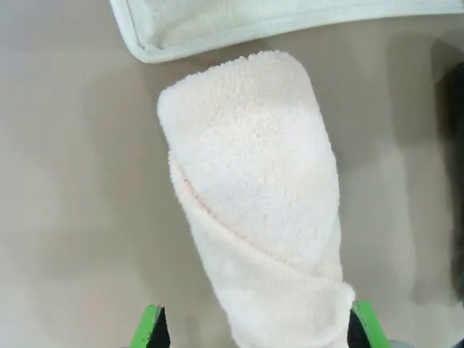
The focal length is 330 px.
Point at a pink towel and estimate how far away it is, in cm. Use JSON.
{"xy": [254, 225], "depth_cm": 13.9}
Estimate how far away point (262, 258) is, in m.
0.14
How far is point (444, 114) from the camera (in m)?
0.22
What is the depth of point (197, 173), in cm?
13.3
